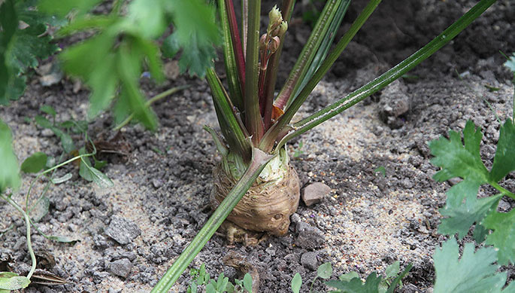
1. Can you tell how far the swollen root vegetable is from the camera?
83.5 cm
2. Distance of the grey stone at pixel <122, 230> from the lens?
87.7 cm
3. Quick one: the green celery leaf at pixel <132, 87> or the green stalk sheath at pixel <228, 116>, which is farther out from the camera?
the green stalk sheath
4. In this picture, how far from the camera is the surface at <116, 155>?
99.7 cm
